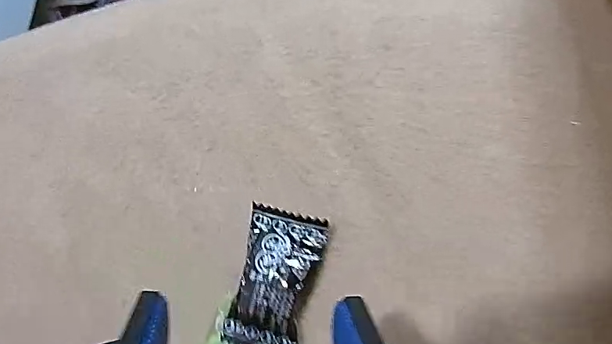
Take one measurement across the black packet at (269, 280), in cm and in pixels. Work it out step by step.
Physical size ≈ 2.4 cm
Endpoints: (241, 273), (309, 291)
Size in pixels = sqrt((309 - 241)^2 + (291 - 273)^2) = 70 px
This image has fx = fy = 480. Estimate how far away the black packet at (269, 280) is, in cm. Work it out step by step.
Depth = focal length * physical size / size in pixels = 480 * 2.4 / 70 = 16.5 cm
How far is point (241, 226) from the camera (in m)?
0.176
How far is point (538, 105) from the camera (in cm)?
13.4
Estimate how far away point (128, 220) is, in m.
0.200
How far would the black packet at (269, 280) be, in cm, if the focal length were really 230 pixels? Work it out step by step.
Depth = focal length * physical size / size in pixels = 230 * 2.4 / 70 = 7.9 cm
